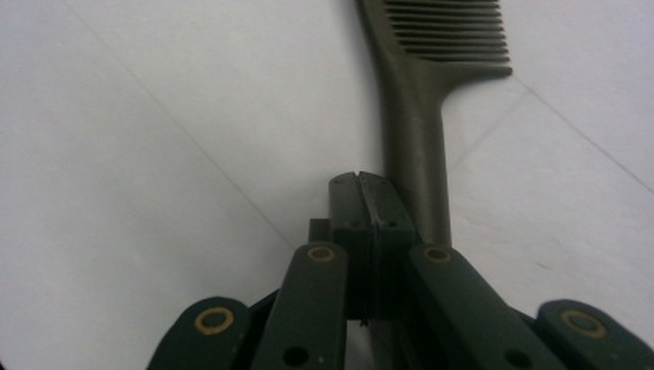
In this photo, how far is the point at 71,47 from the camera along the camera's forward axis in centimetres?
13.2

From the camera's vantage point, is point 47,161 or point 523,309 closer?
point 523,309

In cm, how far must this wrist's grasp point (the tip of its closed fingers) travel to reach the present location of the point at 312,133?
2.8

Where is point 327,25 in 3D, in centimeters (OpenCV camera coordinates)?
(0.0, -5.7, 12.0)

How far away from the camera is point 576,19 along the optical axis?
110mm

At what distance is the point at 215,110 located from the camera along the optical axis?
12.2cm

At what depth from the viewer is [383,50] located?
9.3cm

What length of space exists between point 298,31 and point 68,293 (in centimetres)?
12.9

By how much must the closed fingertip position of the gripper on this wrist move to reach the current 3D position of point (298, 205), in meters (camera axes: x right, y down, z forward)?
(-0.018, 0.001, 0.003)

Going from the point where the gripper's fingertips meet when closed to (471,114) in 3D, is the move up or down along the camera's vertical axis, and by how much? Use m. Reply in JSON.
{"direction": "up", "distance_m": 0.030}

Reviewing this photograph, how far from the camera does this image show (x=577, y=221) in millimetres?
105

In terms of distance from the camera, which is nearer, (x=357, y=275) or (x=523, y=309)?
(x=357, y=275)

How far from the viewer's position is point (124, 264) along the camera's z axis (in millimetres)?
122

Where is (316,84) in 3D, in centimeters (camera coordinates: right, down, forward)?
(-0.3, -3.6, 11.9)

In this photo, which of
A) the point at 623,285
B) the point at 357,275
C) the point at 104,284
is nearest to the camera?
the point at 357,275

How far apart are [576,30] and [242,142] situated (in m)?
0.118

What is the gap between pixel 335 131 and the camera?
0.116m

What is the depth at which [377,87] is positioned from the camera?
11.5 cm

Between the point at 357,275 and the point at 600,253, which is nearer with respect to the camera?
the point at 357,275

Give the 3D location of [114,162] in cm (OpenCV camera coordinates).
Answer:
(-8.0, -0.8, 12.5)

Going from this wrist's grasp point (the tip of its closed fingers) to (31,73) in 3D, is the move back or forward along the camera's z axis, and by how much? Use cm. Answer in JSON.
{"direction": "forward", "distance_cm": 2.1}

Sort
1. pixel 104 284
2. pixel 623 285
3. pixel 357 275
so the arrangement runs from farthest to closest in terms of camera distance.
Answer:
pixel 104 284 → pixel 623 285 → pixel 357 275

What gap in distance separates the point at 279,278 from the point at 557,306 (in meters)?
0.081

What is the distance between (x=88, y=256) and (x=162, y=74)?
7.3 cm

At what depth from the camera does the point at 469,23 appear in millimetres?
94
